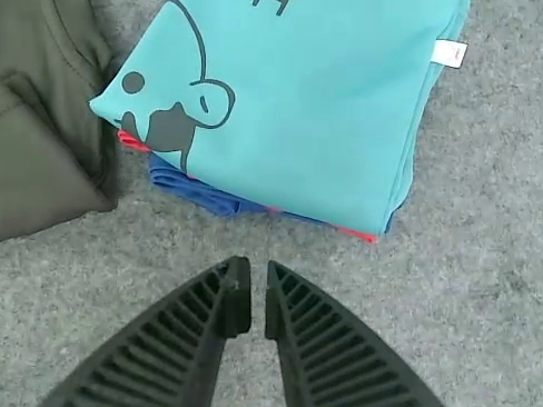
Is the surface at (243, 138) less than 30 cm from the camera? True or false?

True.

Is the folded teal shirt @ (298, 70) less than 30 cm from the camera? True or false?

True.

Is the blue shirt @ (193, 190) less than 60 cm from the camera? True or false?

True.

Is the surface at (46, 20) less than 49 cm from the camera? True or false?

True.

Is the surface at (366, 142) less than 40 cm from the camera? True or false?

True.

